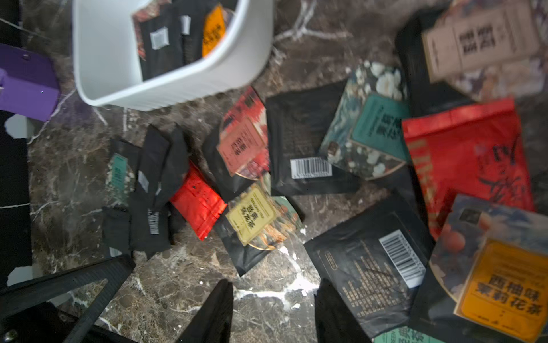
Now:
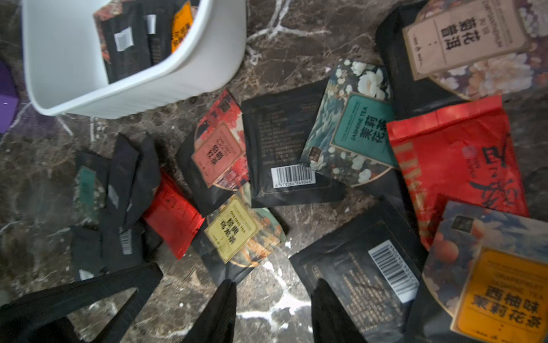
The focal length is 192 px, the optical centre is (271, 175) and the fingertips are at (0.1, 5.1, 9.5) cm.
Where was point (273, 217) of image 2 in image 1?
[290, 205]
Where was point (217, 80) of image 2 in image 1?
[244, 78]
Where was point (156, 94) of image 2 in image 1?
[189, 89]
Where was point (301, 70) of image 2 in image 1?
[323, 70]
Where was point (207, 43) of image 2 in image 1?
[240, 45]
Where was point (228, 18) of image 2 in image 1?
[259, 20]
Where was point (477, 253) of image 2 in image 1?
[483, 244]
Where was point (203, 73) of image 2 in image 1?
[233, 71]
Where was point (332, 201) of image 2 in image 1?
[347, 193]
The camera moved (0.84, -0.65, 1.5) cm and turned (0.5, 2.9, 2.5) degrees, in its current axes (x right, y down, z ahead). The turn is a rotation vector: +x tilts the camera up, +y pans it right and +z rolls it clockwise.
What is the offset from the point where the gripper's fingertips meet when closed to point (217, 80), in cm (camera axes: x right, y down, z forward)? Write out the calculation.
In image 1: (244, 78)
Lens distortion: small
Corrected for the turn = (244, 78) rotated by (-0.5, -2.9, -2.5) degrees = (230, 81)
Disparity in x = 230 − 217 = 13 px
Pixels from centre = 230 − 271 = -41 px
Depth = (focal length × move right − pixels from centre × move ahead) ÷ disparity = (192 × 0.84 − (-41) × 1.5) ÷ 13 = (161.28 − (-61.5)) ÷ 13 = 222.78 ÷ 13 = 17.1 cm
Right of the camera ≈ -4.8 cm
Down from the camera ≈ -7.9 cm
Offset = (right, down, depth) − fingertips = (-4.8, -7.9, 17.1) − (0.1, 5.1, 9.5) = (-4.9, -13.0, 7.6) cm
Is that point where the fingertips would close? no
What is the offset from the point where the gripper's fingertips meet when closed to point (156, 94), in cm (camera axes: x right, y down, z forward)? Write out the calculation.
In image 1: (189, 89)
Lens distortion: small
Corrected for the turn = (189, 89) rotated by (-0.5, -2.9, -2.5) degrees = (174, 93)
Disparity in x = 174 − 156 = 18 px
Pixels from centre = 174 − 271 = -97 px
Depth = (focal length × move right − pixels from centre × move ahead) ÷ disparity = (192 × 0.84 − (-97) × 1.5) ÷ 18 = (161.28 − (-145.5)) ÷ 18 = 306.78 ÷ 18 = 17.0 cm
Right of the camera ≈ -10.1 cm
Down from the camera ≈ -6.8 cm
Offset = (right, down, depth) − fingertips = (-10.1, -6.8, 17.0) − (0.1, 5.1, 9.5) = (-10.2, -11.9, 7.5) cm
Is that point where the fingertips would close? no
